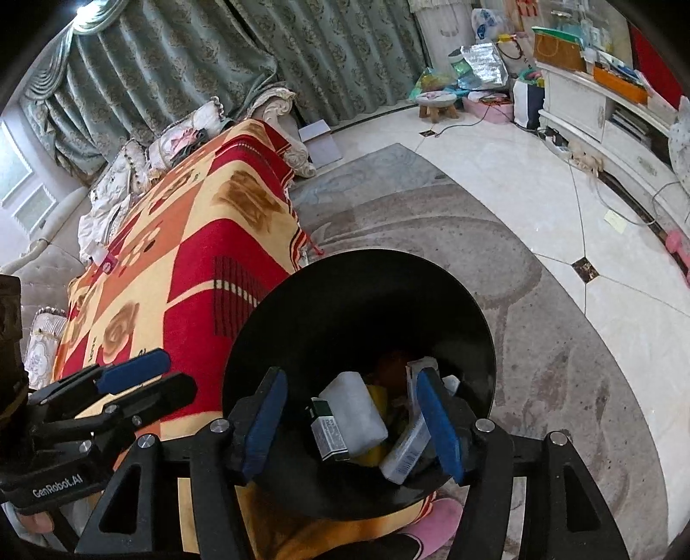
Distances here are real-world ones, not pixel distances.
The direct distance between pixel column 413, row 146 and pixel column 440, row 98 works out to 45.7 centimetres.
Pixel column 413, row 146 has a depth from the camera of 117.7 centimetres.
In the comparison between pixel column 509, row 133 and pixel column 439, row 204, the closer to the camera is pixel column 439, row 204.
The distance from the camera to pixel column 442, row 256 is 76.3 centimetres.
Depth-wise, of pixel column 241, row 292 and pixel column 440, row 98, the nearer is pixel column 241, row 292.
